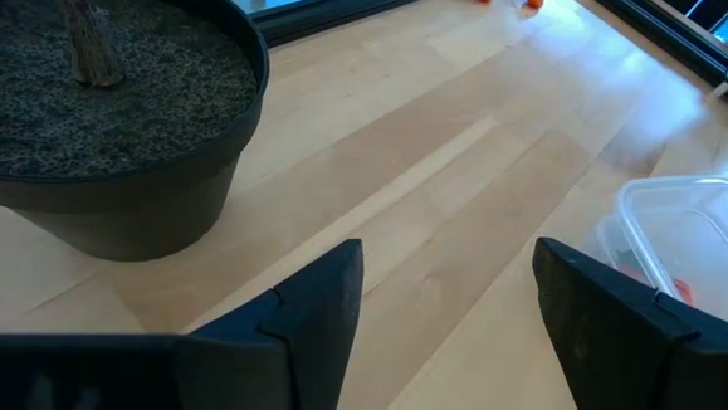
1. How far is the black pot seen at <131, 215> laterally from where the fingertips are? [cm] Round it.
Left: 11 centimetres
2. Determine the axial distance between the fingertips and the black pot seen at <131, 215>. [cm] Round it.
4 centimetres
